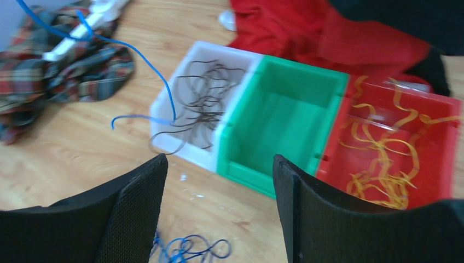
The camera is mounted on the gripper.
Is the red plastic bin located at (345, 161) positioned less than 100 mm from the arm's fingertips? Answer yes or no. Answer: No.
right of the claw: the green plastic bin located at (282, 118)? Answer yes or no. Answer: Yes.
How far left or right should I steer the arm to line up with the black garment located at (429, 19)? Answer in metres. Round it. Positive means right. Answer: +0.14
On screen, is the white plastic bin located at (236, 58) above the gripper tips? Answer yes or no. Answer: Yes.
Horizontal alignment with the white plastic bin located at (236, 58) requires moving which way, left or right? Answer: right
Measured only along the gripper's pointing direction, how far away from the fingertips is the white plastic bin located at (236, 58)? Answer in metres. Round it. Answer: 0.24
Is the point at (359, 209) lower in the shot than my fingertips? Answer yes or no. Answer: Yes.
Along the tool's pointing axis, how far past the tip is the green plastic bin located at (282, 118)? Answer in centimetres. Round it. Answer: 18
